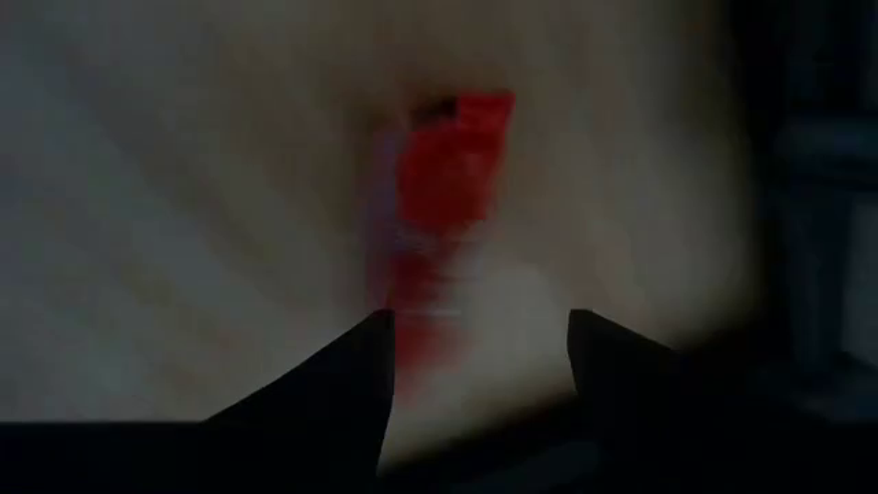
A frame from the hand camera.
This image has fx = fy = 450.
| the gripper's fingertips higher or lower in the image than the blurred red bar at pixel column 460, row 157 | lower |
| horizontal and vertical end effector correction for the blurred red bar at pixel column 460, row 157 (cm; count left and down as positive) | [+0.6, -3.9] |
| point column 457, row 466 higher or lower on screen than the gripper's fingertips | lower |
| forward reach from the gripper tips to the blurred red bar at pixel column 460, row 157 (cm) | 1.3 |
